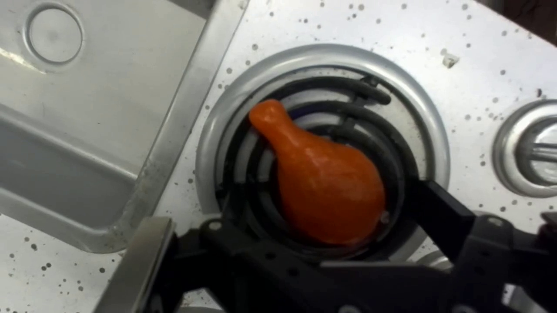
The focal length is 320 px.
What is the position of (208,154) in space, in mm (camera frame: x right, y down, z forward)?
(-34, -1, 157)

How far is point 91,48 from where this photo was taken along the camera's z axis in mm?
227

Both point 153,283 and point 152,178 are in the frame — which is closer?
point 153,283

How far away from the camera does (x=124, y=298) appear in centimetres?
8.0

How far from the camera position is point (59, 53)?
0.228 meters

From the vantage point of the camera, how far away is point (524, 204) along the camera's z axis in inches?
6.85

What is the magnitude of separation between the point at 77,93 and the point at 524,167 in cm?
28.5

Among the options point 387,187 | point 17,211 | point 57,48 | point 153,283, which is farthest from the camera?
point 57,48

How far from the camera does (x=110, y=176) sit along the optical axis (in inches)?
8.73

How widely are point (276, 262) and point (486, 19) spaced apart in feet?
0.525

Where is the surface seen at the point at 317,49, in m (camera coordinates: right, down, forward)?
(0.019, -0.053, 0.156)

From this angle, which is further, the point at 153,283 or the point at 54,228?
the point at 54,228

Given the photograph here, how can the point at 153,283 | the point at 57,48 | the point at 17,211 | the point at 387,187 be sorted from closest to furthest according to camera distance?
1. the point at 153,283
2. the point at 387,187
3. the point at 17,211
4. the point at 57,48

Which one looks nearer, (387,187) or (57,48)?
(387,187)

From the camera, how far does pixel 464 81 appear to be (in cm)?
16.4

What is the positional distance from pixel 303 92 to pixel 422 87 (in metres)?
0.063

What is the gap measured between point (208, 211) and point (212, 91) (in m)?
0.062

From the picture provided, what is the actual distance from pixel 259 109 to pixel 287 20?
0.060 meters

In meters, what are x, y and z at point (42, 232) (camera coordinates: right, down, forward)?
(-0.133, 0.042, 0.180)

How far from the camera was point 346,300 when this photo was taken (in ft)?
0.238

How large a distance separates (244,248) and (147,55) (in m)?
0.186

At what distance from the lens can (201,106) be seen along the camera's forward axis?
164 mm

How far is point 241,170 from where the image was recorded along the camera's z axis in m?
0.154
